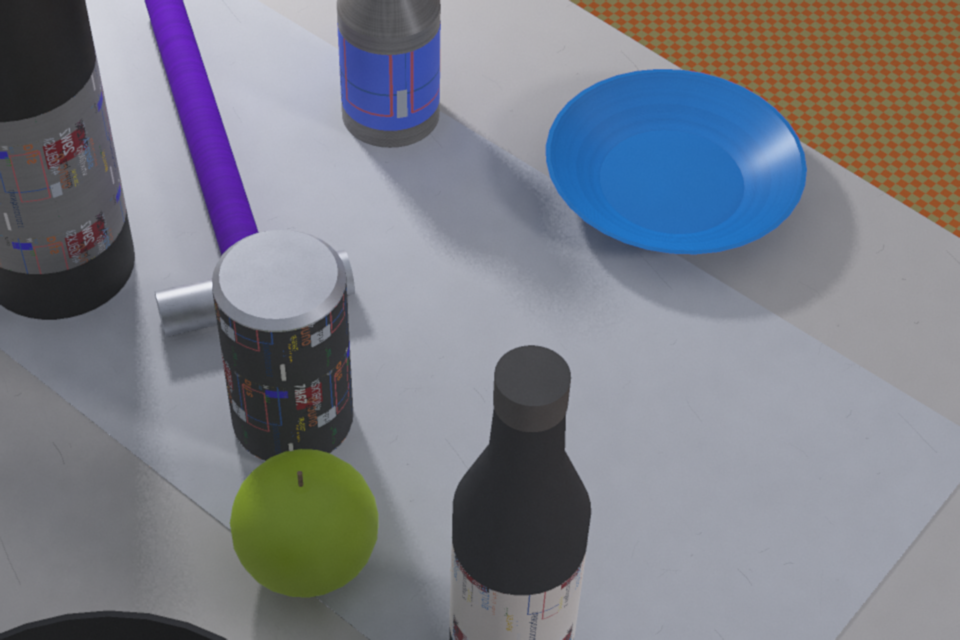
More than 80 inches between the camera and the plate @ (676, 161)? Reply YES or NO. NO
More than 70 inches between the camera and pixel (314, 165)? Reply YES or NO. NO
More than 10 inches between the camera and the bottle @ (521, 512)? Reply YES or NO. YES
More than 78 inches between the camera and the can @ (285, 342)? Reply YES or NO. NO
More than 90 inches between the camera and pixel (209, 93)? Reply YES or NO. NO
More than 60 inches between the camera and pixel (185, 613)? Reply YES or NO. NO
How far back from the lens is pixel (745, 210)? 40.3 inches
